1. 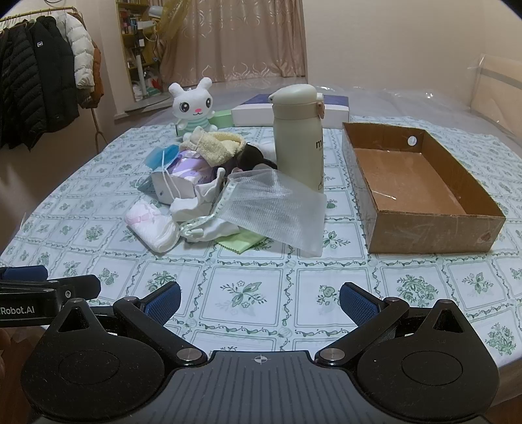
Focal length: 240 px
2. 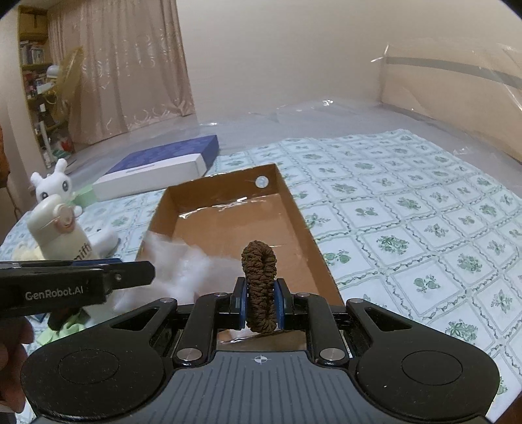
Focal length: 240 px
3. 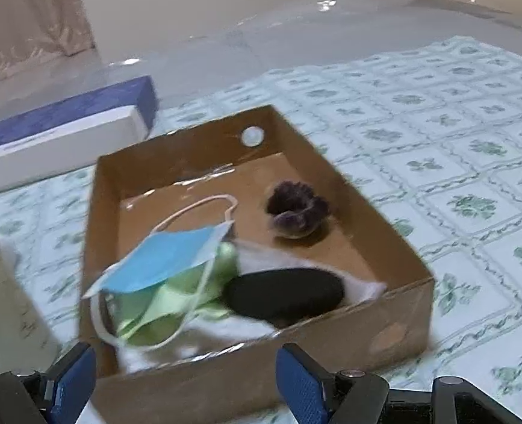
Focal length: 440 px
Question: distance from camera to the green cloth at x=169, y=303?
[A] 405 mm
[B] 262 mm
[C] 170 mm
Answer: [B]

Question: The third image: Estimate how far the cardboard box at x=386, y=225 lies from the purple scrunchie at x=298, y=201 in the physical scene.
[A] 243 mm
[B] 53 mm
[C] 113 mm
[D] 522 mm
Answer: [C]

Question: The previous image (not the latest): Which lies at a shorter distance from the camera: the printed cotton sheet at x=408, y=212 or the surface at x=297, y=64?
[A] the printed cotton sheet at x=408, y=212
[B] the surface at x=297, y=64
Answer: [A]

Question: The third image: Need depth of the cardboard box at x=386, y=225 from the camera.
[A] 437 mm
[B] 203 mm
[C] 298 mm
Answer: [C]

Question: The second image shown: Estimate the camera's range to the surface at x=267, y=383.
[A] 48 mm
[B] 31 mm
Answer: [A]

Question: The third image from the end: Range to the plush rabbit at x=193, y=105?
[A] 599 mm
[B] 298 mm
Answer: [A]

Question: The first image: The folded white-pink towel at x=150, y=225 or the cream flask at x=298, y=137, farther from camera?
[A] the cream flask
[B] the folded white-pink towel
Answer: [B]

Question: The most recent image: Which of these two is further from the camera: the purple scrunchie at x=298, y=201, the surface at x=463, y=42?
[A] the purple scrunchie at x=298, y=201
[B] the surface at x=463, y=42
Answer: [B]

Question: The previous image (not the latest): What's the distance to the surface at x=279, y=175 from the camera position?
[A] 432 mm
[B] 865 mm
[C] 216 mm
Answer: [A]

